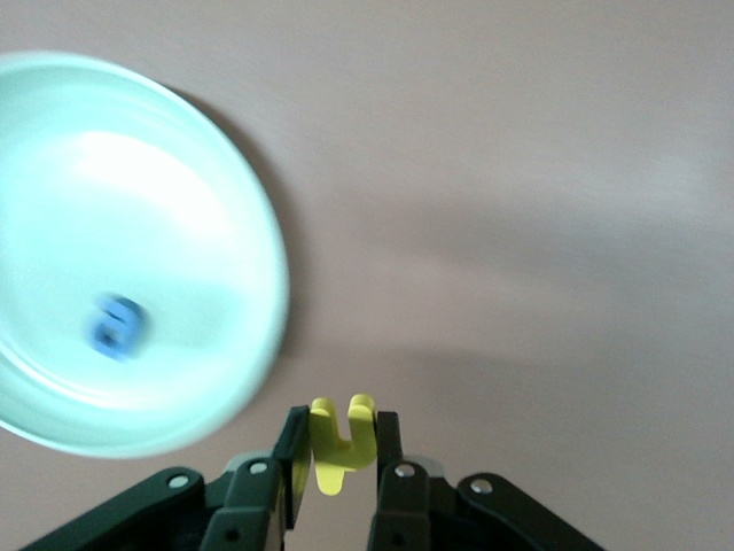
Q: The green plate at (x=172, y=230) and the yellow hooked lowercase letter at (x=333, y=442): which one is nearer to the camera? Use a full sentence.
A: In the comparison between the green plate at (x=172, y=230) and the yellow hooked lowercase letter at (x=333, y=442), the closer to the camera is the yellow hooked lowercase letter.
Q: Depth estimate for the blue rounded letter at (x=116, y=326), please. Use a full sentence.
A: From the viewpoint of this photo, the blue rounded letter at (x=116, y=326) is 24.1 cm away.
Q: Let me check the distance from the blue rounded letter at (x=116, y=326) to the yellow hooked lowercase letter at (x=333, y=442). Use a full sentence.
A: The yellow hooked lowercase letter at (x=333, y=442) lies at a distance from the blue rounded letter at (x=116, y=326) of about 15.8 cm.
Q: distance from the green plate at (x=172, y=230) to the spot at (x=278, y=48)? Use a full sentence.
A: A straight line from the green plate at (x=172, y=230) to the spot at (x=278, y=48) would be 10.6 cm long.
